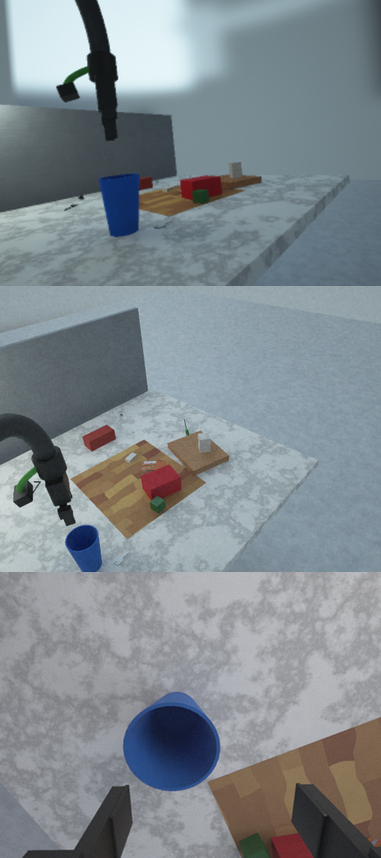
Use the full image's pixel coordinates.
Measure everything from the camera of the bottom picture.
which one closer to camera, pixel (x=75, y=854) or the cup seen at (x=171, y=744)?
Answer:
It looks like pixel (x=75, y=854) is nearer.
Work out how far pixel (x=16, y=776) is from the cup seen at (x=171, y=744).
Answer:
That's roughly 9.5 inches.
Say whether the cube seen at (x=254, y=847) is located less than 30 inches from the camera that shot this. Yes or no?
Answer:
Yes
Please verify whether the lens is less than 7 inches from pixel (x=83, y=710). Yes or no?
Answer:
No
